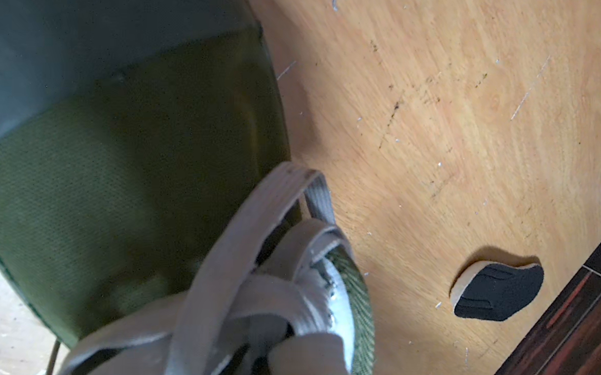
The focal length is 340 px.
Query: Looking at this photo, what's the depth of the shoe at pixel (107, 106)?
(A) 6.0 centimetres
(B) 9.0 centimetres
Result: B
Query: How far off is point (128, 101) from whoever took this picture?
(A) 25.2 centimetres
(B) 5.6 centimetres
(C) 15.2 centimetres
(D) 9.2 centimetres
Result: D
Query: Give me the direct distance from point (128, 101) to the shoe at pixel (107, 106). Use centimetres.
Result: 0.6 centimetres
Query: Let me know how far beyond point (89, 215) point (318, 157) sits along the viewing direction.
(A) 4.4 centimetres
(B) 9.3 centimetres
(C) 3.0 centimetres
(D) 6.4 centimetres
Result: B
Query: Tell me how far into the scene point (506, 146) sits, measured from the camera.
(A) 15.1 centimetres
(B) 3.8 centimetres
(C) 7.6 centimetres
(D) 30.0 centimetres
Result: D
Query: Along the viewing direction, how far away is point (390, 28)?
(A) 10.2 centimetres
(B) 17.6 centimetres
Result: B
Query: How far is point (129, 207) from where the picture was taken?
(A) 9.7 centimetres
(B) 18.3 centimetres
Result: A
